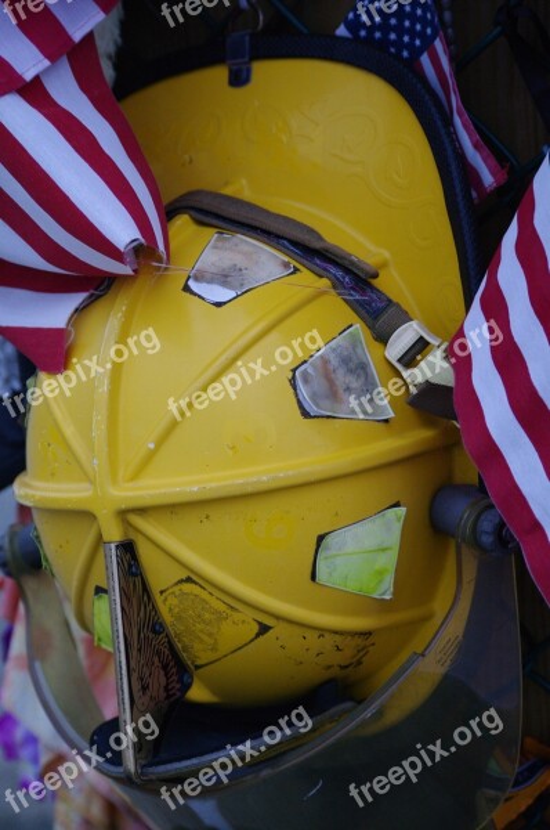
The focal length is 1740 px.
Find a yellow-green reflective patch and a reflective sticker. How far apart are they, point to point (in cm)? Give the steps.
Yellow-green reflective patch: at (362, 555), depth ≈ 100.1 cm
Reflective sticker: at (234, 269), depth ≈ 102.7 cm
Gap in the image plane ≈ 18.3 cm
Depth gap = 102.7 - 100.1 = 2.6 cm
Straight-line distance = √(gap in the image plane² + depth gap²) = √(18.3² + 2.6²) = 18.5 cm
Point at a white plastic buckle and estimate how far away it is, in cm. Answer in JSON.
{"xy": [404, 347], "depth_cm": 100.3}
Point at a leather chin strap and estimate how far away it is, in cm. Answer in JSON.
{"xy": [343, 281], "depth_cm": 103.1}
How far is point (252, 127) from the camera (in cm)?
113.6
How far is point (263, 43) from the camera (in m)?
1.13
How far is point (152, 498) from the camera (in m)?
0.97
